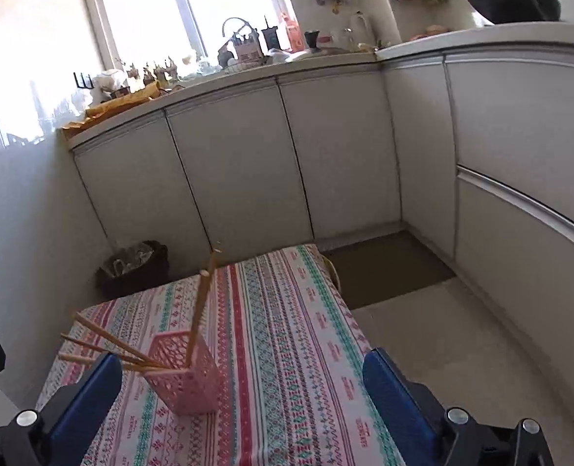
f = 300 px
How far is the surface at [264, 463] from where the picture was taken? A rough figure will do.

27 centimetres

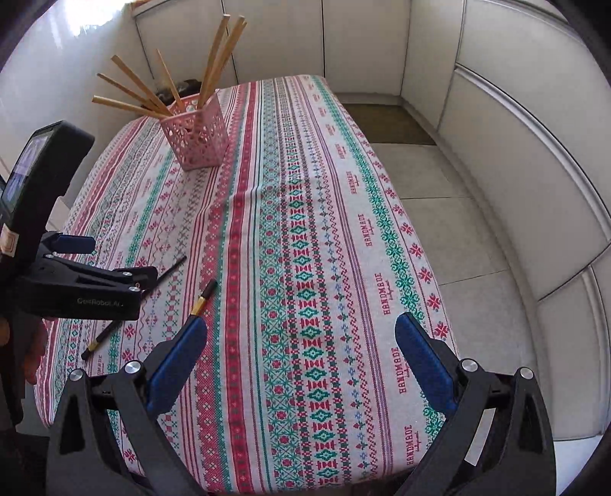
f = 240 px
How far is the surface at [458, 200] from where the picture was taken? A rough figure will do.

67 centimetres

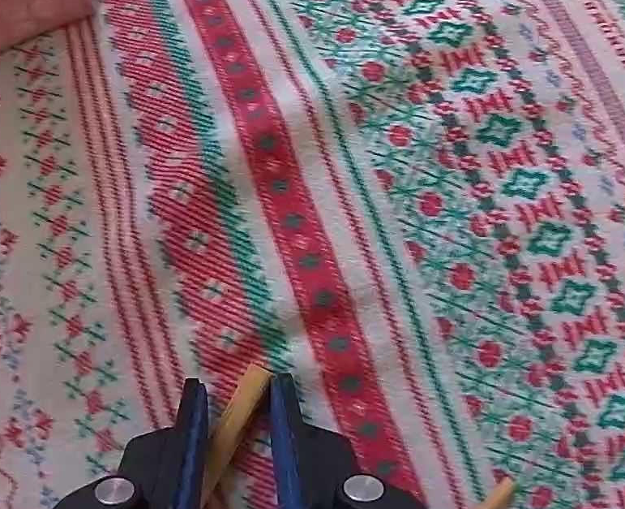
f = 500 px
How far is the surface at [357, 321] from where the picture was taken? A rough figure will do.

13 centimetres

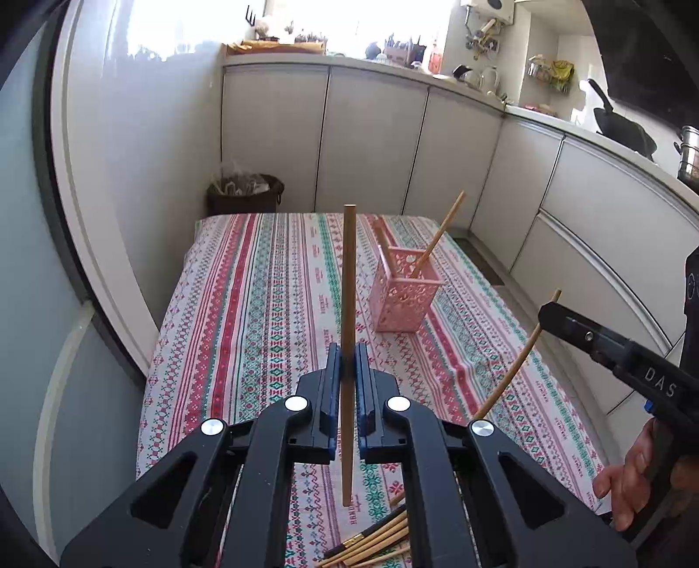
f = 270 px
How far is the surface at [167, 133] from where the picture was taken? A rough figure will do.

44 centimetres

